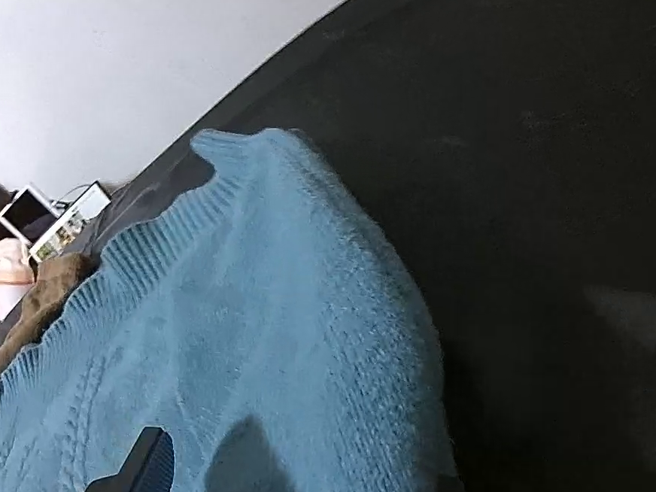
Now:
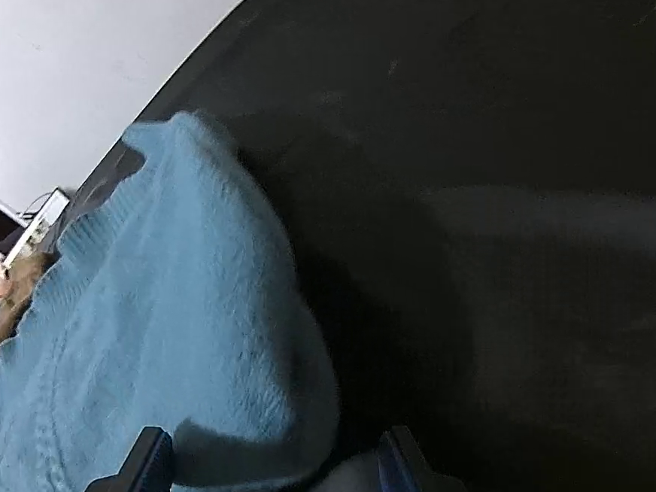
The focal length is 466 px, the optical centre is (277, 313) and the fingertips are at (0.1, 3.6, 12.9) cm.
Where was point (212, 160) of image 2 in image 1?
[324, 194]
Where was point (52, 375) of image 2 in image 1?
[85, 405]
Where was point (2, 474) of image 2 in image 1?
out of view
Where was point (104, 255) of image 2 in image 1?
[158, 277]
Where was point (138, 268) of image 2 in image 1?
[210, 303]
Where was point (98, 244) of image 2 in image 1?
[150, 263]
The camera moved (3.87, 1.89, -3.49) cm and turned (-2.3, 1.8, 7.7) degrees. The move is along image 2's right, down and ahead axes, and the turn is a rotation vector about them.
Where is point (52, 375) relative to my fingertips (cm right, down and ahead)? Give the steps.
Same point in image 1: (85, 405)
Lens distortion: too large to triangulate
Estimated depth ≈ 28.0 cm
Right of the camera ≈ -14.8 cm
Down from the camera ≈ 4.0 cm
Offset = (right, down, depth) − fingertips = (-14.8, 4.0, 28.0) − (0.1, 3.6, 12.9) = (-14.9, 0.4, 15.1) cm
Between the fingers? no
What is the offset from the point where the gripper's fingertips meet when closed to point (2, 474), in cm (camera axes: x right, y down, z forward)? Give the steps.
Same point in image 1: out of view, so can't triangulate
Estimated depth ≈ 26.9 cm
Right of the camera ≈ -19.1 cm
Down from the camera ≈ 11.2 cm
Offset = (right, down, depth) − fingertips = (-19.1, 11.2, 26.9) − (0.1, 3.6, 12.9) = (-19.2, 7.6, 14.0) cm
Between the fingers? no
